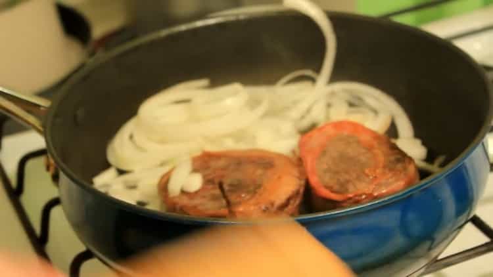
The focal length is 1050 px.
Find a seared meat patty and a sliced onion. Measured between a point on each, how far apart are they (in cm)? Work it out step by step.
Seared meat patty: at (240, 185), depth ≈ 63.1 cm
Sliced onion: at (179, 176), depth ≈ 64.1 cm
Gap in the image plane ≈ 3.8 cm
Depth gap = 64.1 − 63.1 = 1.0 cm
Total distance = √(gap in the image plane² + depth gap²) = √(3.8² + 1.0²) = 3.9 cm
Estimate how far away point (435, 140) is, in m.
0.73
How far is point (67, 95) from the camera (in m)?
0.68
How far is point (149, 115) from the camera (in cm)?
75.1
